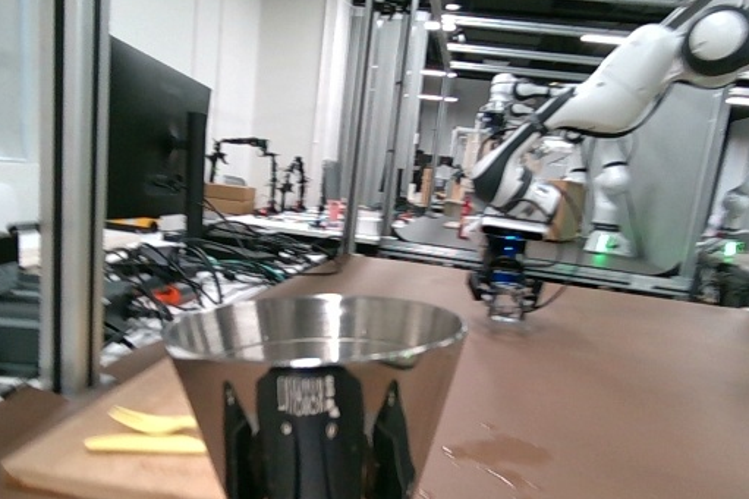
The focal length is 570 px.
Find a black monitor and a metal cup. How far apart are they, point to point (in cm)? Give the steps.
Black monitor: pixel (159, 106), depth: about 115.1 cm
Metal cup: pixel (315, 392), depth: about 7.3 cm
Gap in the image plane: about 58.2 cm
Depth gap = 115.1 - 7.3 = 107.8 cm
Distance = sqrt(gap in the image plane^2 + depth gap^2) = sqrt(58.2^2 + 107.8^2) = 122.5 cm
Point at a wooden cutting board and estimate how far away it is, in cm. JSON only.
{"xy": [179, 486], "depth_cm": 38.5}
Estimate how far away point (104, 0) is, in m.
0.478
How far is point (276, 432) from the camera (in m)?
0.075
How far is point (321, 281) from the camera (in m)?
1.270
